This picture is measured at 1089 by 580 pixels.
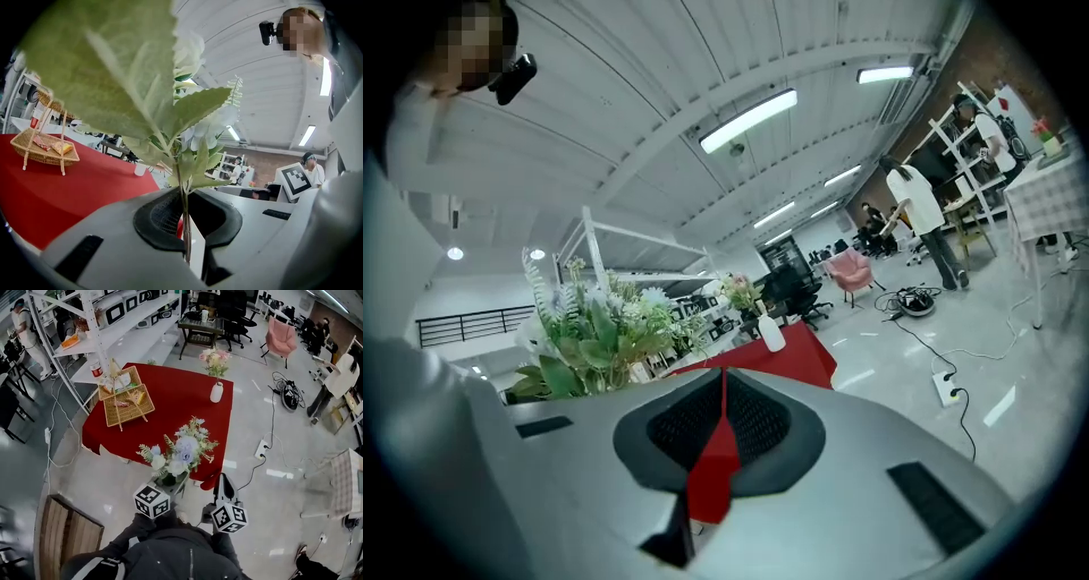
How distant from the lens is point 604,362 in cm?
13.4

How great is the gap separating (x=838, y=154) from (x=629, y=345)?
16.705ft

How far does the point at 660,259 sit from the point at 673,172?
1229 millimetres

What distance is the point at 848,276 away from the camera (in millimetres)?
2411

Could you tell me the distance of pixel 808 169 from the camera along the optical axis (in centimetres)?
330.4

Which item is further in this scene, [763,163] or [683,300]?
[763,163]

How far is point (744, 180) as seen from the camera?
2.909 meters

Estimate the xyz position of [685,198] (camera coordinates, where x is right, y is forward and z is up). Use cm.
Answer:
(-70.1, 266.3, 150.4)

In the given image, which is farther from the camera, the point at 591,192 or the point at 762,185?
the point at 762,185

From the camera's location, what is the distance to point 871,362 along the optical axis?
1093 mm

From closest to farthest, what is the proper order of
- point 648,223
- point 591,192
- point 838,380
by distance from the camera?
point 838,380
point 591,192
point 648,223

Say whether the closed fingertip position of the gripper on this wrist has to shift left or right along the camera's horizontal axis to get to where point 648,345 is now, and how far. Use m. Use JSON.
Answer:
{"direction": "left", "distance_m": 0.082}

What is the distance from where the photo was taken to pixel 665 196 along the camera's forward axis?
2.397 metres

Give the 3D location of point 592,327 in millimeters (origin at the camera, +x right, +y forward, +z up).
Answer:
(-129, 137, -39)

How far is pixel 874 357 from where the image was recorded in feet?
3.676

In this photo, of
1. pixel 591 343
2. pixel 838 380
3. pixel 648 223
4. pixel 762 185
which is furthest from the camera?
pixel 762 185

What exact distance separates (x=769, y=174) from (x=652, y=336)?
3.728m

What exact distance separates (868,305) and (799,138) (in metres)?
2.943

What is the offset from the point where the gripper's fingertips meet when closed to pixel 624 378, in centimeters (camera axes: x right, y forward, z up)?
(-10.4, 4.8, -4.7)

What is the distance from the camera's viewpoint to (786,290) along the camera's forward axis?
2912 mm

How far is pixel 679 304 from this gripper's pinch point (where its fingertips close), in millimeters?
1750

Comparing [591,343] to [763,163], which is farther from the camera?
[763,163]

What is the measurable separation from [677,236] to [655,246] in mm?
1668

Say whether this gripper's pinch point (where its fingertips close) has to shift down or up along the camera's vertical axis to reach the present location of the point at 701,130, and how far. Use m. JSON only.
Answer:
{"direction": "up", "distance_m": 1.887}

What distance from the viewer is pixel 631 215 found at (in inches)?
90.29

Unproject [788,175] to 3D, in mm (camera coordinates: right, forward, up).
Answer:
(1358, 3254, 2454)

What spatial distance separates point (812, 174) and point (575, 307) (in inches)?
197.17
